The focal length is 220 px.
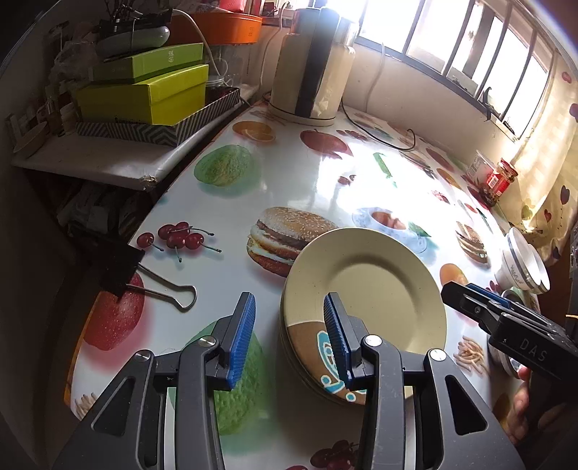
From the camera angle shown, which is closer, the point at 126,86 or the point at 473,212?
the point at 126,86

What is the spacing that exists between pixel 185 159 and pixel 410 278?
1.092 ft

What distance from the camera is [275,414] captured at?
122mm

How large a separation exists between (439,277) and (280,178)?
0.232 meters

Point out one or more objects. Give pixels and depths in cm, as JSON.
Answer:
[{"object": "binder clip", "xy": [145, 278], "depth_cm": 16.2}, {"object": "electric kettle", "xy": [313, 61], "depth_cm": 27.4}]

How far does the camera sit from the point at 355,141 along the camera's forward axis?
14.80 inches

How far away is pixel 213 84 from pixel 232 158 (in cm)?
22.5

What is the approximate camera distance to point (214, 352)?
2.95 inches

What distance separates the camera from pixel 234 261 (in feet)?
0.621

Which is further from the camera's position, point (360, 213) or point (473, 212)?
point (473, 212)

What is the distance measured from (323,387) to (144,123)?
389mm

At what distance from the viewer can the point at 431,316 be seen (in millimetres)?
157

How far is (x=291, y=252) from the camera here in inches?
8.11

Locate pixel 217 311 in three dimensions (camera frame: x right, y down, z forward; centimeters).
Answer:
(-5.5, 5.4, 16.1)

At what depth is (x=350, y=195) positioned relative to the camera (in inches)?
10.71

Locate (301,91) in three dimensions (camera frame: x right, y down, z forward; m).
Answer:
(0.025, -0.265, 0.324)

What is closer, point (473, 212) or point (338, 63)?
point (338, 63)

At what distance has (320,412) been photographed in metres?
0.127
